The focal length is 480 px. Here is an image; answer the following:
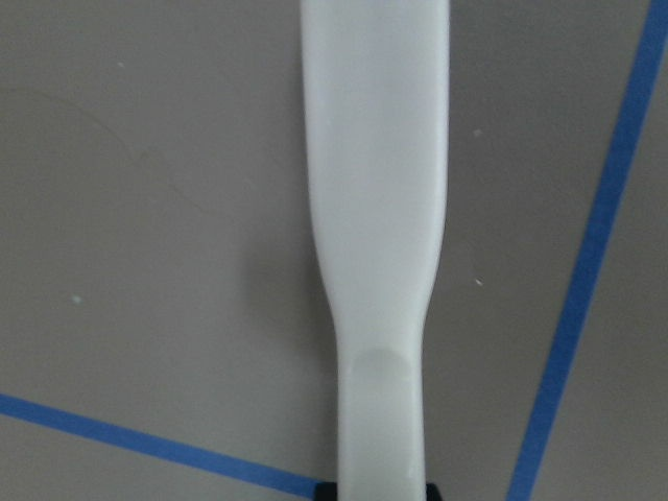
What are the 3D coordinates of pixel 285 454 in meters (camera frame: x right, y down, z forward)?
(-0.023, 0.094, 0.220)

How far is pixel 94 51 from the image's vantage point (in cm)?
20.4

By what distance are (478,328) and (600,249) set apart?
0.191ft

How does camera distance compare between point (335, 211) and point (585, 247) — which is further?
point (585, 247)

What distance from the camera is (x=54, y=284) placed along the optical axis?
22.0 centimetres

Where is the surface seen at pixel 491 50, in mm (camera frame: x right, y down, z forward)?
(61, -78, 190)

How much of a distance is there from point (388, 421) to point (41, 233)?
0.573ft

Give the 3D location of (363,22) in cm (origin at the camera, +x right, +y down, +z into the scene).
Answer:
(0.9, -6.9, 14.8)

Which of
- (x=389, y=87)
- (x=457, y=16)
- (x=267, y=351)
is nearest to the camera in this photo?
(x=389, y=87)

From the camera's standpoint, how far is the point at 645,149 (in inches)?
7.48

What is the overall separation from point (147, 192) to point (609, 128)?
19.2 centimetres

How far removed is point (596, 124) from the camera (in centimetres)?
19.0

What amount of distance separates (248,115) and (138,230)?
0.07 meters

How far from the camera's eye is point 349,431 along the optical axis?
0.489 ft

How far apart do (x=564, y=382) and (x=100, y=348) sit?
20.6cm

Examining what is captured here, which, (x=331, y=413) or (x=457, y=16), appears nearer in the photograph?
(x=457, y=16)

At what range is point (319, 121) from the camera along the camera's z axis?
0.504 ft

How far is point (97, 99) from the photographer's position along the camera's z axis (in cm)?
20.6

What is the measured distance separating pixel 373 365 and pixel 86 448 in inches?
6.44

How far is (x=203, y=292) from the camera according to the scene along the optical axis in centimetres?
21.4

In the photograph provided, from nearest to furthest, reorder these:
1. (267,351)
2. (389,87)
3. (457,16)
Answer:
1. (389,87)
2. (457,16)
3. (267,351)

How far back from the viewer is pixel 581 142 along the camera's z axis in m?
0.19
